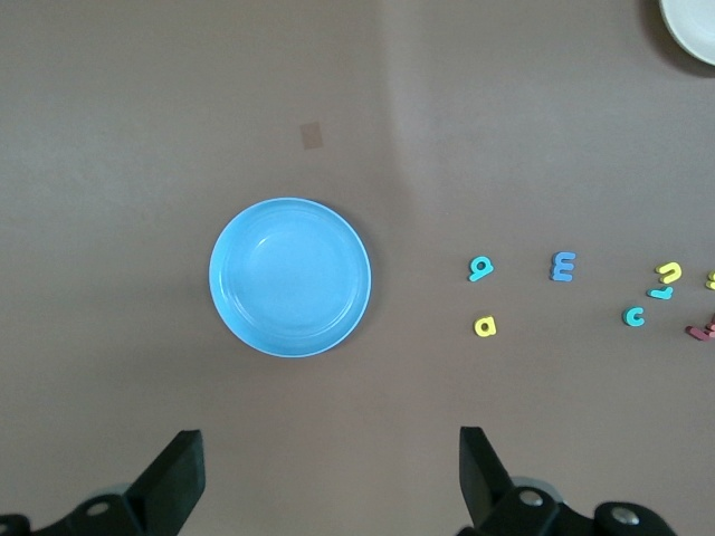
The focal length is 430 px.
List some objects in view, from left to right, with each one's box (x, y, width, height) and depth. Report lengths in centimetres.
blue plate: [209, 198, 162, 159], 54.9 cm
blue plastic letter: [469, 256, 25, 27], 54.4 cm
blue plastic letter: [551, 251, 25, 32], 53.8 cm
blue plastic letter: [622, 307, 23, 20], 54.4 cm
blue plastic letter: [647, 286, 26, 14], 53.7 cm
yellow plastic letter: [656, 261, 25, 24], 53.5 cm

